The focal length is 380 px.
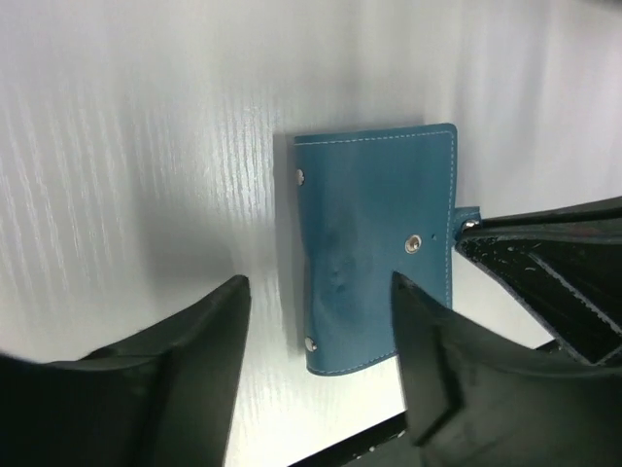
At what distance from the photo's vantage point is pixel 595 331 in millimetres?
162

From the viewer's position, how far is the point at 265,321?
0.165m

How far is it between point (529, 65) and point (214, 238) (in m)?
0.207

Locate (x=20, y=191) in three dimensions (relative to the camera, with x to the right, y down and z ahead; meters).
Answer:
(-0.088, -0.013, 0.112)

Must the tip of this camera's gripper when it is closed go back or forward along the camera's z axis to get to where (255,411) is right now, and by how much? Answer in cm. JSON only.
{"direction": "forward", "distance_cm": 2.4}

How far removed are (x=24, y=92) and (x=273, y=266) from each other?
100 millimetres

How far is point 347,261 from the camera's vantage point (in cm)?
16.0

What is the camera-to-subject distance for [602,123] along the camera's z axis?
0.911 ft

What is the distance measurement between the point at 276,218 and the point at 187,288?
45mm

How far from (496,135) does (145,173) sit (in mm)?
190

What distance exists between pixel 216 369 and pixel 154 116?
0.084 metres

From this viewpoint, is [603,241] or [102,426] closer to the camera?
[102,426]

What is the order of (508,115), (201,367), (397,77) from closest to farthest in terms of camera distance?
(201,367)
(397,77)
(508,115)

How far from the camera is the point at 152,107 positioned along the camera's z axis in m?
0.125

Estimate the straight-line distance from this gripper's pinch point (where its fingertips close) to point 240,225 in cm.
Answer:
3.8

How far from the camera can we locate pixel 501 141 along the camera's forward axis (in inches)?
8.77

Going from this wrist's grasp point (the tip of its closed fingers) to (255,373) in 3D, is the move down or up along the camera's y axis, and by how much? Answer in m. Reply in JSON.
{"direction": "down", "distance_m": 0.043}

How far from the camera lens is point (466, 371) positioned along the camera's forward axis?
6.9 centimetres

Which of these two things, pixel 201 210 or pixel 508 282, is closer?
pixel 201 210

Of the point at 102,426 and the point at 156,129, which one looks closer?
the point at 102,426

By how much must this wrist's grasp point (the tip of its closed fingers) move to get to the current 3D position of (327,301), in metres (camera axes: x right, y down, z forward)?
(0.004, 0.009, 0.012)

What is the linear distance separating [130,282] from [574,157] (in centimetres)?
29.4

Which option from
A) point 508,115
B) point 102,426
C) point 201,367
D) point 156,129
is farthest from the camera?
point 508,115

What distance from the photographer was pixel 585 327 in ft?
0.540

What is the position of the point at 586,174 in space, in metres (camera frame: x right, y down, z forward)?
(0.204, -0.045, 0.283)

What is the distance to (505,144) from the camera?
225 millimetres

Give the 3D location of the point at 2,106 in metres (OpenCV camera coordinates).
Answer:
(-0.088, -0.036, 0.106)
